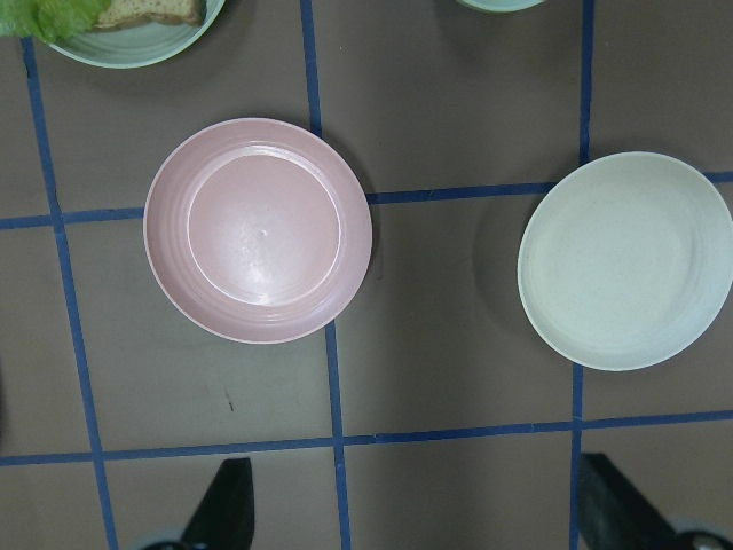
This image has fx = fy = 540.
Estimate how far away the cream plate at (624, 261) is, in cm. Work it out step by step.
Physical span ≈ 20.2 cm
Opposite edges: (624, 152), (624, 370)
Span in pixels = 370 - 152 = 218 px
Distance = focal length × physical span / span in pixels = 540 × 20.2 / 218 = 50.0 cm
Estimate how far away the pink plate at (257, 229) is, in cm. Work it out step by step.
Physical span ≈ 20.6 cm
Opposite edges: (143, 231), (371, 231)
Span in pixels = 371 - 143 = 228 px
Distance = focal length × physical span / span in pixels = 540 × 20.6 / 228 = 48.8 cm
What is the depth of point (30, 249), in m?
0.499
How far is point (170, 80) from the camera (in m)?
0.466
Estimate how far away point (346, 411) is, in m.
0.542
